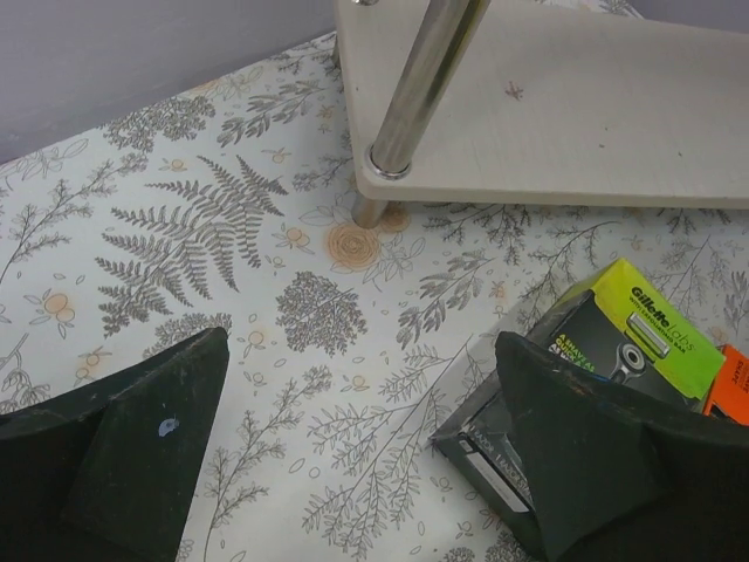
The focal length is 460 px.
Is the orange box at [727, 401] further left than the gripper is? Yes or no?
No
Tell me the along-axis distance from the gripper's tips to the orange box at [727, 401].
5.5 centimeters
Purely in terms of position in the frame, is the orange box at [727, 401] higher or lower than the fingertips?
Lower
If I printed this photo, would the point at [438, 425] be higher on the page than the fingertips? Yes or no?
No
